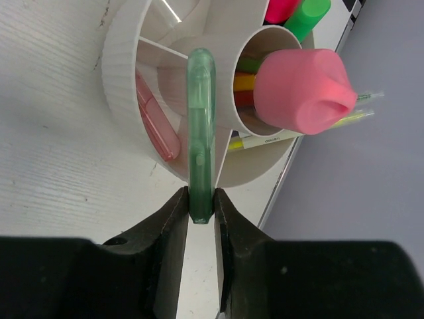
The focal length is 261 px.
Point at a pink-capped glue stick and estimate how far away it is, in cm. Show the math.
Position in the image: (302, 90)
Edge pixels: (253, 91), (354, 91)
Apparent span = 354 - 253 = 101 px
Physical span ~ 4.9 cm
Distance from the camera = focal length * physical span / apparent span = 261 * 4.9 / 101 = 12.7 cm
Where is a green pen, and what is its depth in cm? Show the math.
Position in the image: (200, 133)
Edge pixels: (201, 48), (201, 223)
Apparent span = 223 - 48 = 175 px
Physical span ~ 8.2 cm
Distance from the camera = focal length * physical span / apparent span = 261 * 8.2 / 175 = 12.2 cm
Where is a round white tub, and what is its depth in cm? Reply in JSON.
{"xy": [122, 80], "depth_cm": 14.2}
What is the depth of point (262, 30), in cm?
13.7
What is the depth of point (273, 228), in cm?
42.2
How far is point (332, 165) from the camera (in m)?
0.38
